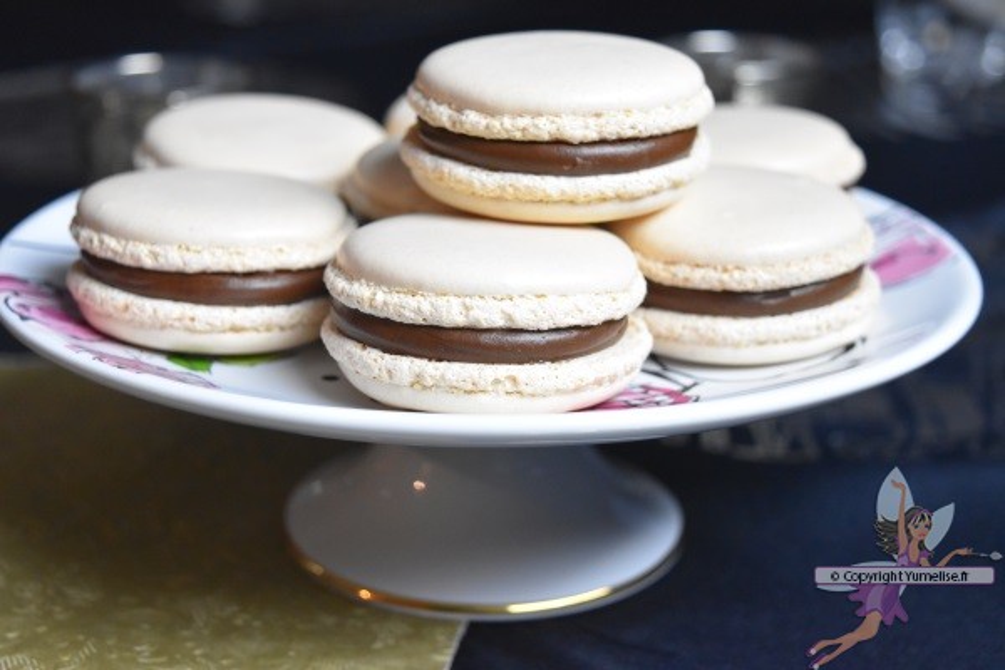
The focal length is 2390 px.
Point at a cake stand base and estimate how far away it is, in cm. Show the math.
Location: (484, 530)
Opposite edges: (287, 526), (679, 533)
Apparent size = √((679 - 287)² + (533 - 526)²) = 392 px
Actual size ≈ 6.3 cm
Depth = focal length × actual size / apparent size = 2390 × 6.3 / 392 = 38.4 cm
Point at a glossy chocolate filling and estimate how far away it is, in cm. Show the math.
Location: (476, 339)
Opposite edges: (335, 325), (613, 342)
Apparent size = √((613 - 335)² + (342 - 325)²) = 279 px
Actual size ≈ 4.0 cm
Depth = focal length × actual size / apparent size = 2390 × 4.0 / 279 = 34.3 cm
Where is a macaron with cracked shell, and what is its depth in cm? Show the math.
Location: (486, 315)
Opposite edges: (332, 309), (644, 325)
Apparent size = √((644 - 332)² + (325 - 309)²) = 312 px
Actual size ≈ 4.5 cm
Depth = focal length × actual size / apparent size = 2390 × 4.5 / 312 = 34.5 cm
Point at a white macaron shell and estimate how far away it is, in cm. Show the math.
Location: (489, 379)
Opposite edges: (349, 376), (637, 372)
Apparent size = √((637 - 349)² + (376 - 372)²) = 288 px
Actual size ≈ 4.1 cm
Depth = focal length × actual size / apparent size = 2390 × 4.1 / 288 = 34.0 cm
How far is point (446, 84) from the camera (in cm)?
36.3
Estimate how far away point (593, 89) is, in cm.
35.7
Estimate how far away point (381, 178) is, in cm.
38.8
